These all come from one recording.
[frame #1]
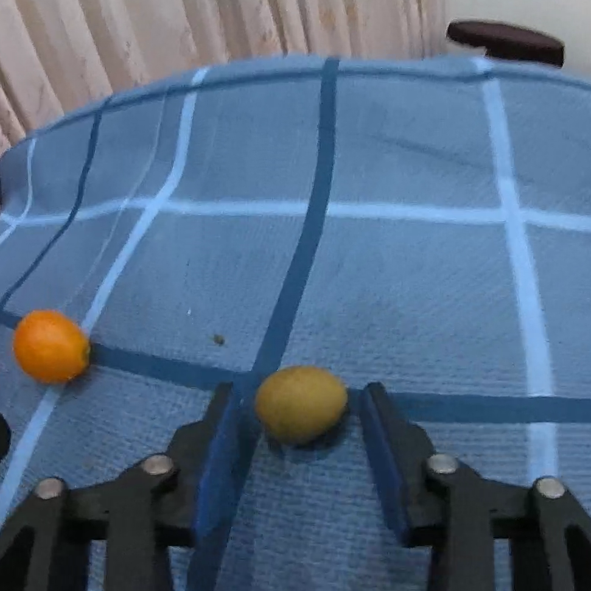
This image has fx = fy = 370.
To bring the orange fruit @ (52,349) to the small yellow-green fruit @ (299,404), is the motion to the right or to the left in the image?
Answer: right
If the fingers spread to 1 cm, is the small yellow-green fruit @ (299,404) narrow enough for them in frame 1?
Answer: no
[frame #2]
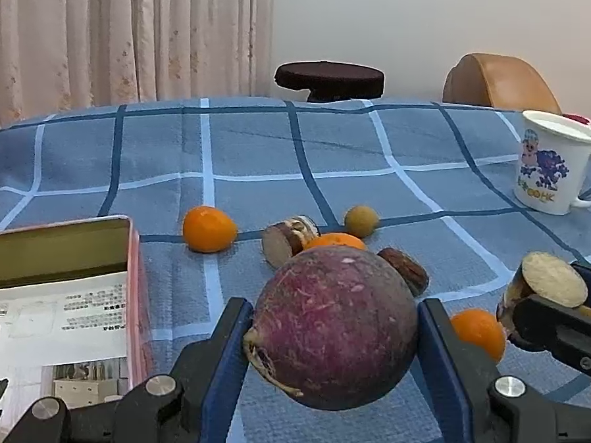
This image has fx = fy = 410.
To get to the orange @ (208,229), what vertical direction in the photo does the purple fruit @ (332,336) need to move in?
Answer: up
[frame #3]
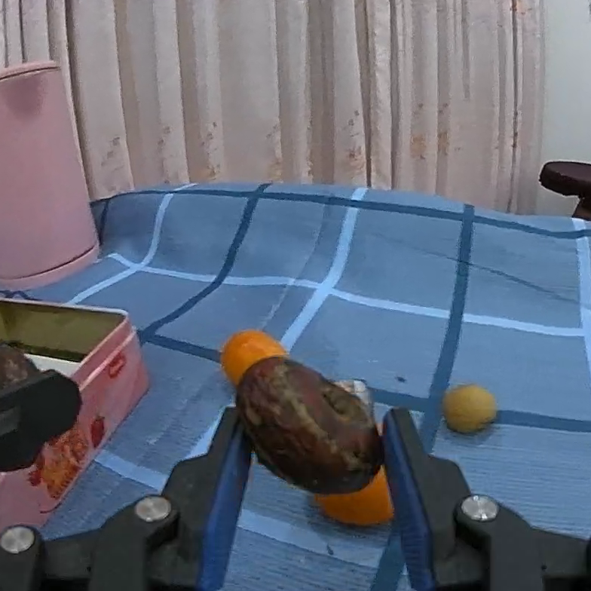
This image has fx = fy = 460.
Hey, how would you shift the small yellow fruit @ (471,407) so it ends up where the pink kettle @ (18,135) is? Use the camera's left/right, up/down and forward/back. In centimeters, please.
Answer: left by 36.6, then up by 21.8, then forward by 13.6
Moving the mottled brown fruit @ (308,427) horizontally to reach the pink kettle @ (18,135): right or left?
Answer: left
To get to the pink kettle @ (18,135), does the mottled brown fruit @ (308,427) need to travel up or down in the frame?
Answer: up
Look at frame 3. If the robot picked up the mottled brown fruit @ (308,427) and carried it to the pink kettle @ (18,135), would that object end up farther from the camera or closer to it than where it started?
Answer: farther
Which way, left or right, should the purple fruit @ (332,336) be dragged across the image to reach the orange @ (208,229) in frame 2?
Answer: left
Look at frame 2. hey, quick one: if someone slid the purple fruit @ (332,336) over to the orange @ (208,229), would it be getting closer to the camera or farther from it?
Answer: farther
